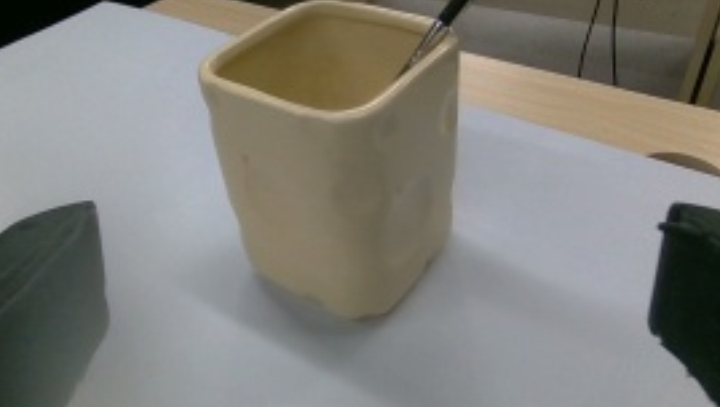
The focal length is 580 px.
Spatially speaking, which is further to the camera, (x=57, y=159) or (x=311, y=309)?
(x=57, y=159)

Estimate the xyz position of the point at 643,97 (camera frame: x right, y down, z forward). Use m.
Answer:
(0.197, -0.074, 0.412)

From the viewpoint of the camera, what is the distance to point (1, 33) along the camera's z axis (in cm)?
91.4

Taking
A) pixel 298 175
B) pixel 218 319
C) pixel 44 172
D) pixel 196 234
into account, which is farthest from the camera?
pixel 44 172

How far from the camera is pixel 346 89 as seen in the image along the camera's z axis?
271 mm

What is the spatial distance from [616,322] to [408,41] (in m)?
0.14

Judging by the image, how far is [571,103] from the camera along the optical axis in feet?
1.36

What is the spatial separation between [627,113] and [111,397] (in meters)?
0.35

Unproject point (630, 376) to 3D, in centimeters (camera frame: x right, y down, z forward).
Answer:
(10.2, 6.5, 22.9)

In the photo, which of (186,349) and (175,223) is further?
(175,223)

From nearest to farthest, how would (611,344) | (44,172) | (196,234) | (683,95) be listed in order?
(611,344) < (196,234) < (44,172) < (683,95)

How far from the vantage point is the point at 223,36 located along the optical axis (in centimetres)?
49.3

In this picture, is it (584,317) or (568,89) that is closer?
(584,317)

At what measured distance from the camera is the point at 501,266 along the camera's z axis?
0.903 ft

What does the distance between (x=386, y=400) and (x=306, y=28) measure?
15.9 centimetres

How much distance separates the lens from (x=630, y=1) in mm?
1329

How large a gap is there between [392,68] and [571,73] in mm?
1389

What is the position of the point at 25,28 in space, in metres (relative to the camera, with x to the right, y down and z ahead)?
(-0.568, -0.298, 0.942)

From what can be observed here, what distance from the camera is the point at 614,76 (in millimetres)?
1460

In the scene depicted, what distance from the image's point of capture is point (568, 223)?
293 mm

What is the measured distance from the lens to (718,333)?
77 mm

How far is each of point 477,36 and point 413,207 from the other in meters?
1.47

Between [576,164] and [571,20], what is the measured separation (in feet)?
4.04
